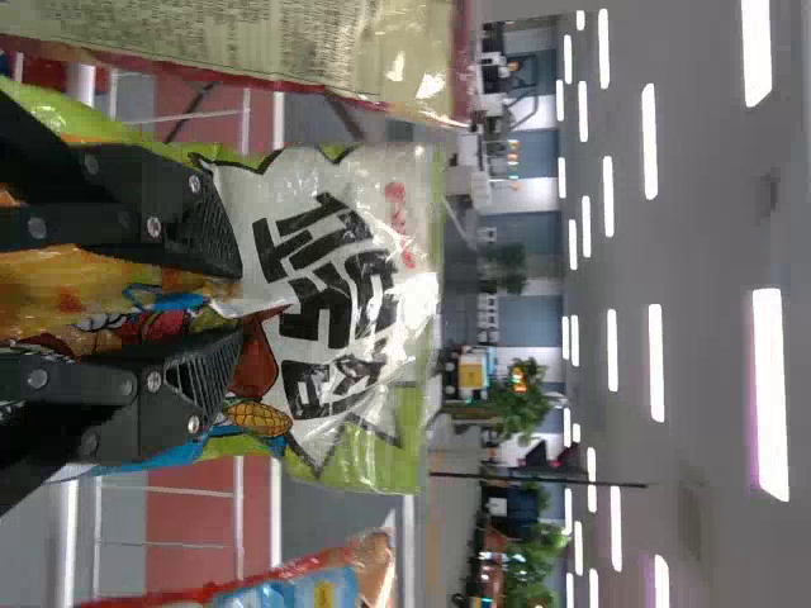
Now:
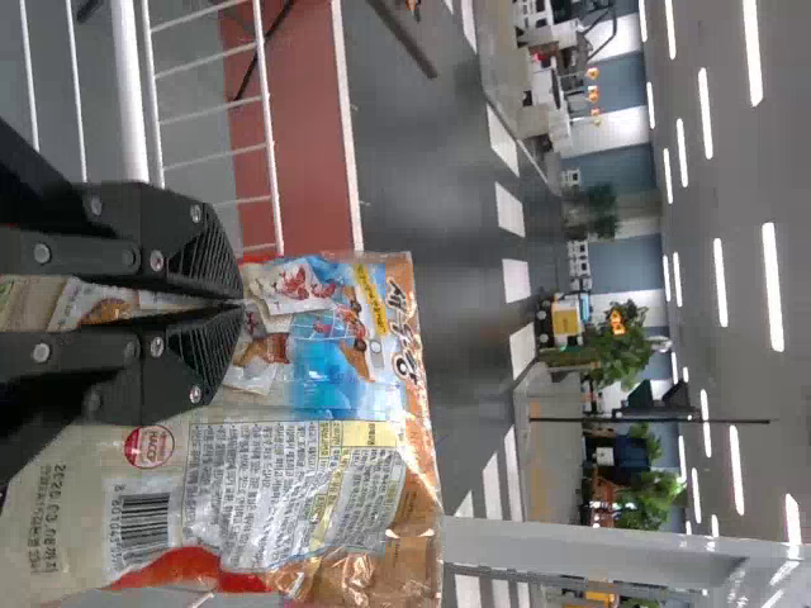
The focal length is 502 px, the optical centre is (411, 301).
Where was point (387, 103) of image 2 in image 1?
hidden
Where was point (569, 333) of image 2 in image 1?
[474, 387]
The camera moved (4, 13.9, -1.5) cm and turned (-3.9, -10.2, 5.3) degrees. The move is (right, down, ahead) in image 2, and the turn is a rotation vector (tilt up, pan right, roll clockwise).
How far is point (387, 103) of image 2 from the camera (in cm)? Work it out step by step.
Same point in image 1: hidden, so can't triangulate
Depth ≈ 314.4 cm
